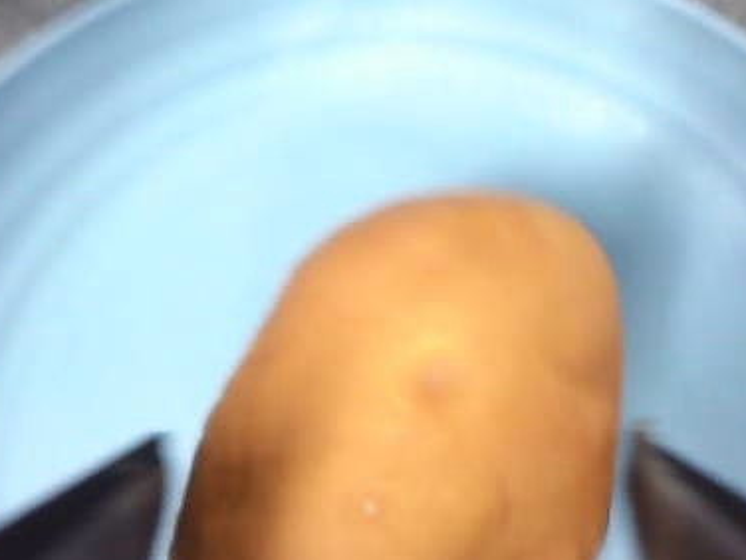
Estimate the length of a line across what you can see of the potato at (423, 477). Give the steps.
True span ≈ 5.5 cm
Edge pixels: (191, 477), (614, 477)
Span in pixels = 614 − 191 = 423 px
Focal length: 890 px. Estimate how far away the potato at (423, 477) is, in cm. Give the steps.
Distance from the camera = focal length × true span ÷ span in pixels = 890 × 5.5 ÷ 423 = 11.6 cm
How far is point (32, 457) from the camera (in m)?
0.167
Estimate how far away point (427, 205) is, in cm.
12.8
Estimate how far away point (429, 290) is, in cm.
11.6
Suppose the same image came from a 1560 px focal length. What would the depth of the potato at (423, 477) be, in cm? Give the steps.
Distance from the camera = focal length × true span ÷ span in pixels = 1560 × 5.5 ÷ 423 = 20.3 cm
